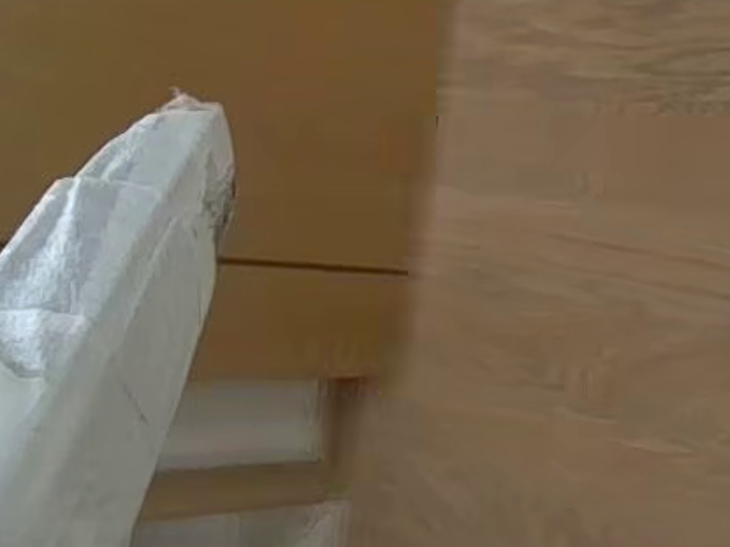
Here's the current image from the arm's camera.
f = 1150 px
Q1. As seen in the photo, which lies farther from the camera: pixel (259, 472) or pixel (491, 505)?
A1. pixel (259, 472)

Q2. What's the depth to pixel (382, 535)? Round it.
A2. approx. 1.8 meters

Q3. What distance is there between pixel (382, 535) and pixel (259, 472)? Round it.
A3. approx. 0.2 meters

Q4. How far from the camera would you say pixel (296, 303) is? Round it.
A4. approx. 1.7 meters

